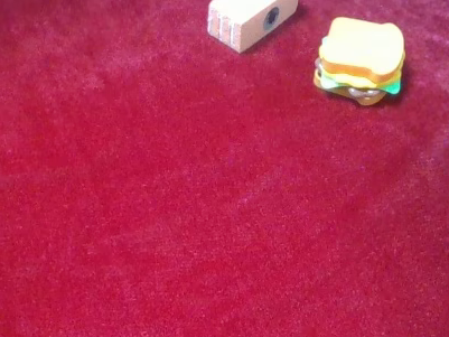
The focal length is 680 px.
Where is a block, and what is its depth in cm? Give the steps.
Position in the image: (251, 19)
Opposite edges: (207, 24), (281, 24)
Span in the image = 281 - 207 = 74 px
Physical span: about 5.7 cm
Depth = focal length * physical span / span in the image = 680 * 5.7 / 74 = 52.4 cm
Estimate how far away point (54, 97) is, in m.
0.489
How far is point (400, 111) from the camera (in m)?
0.475
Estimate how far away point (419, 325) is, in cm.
39.3
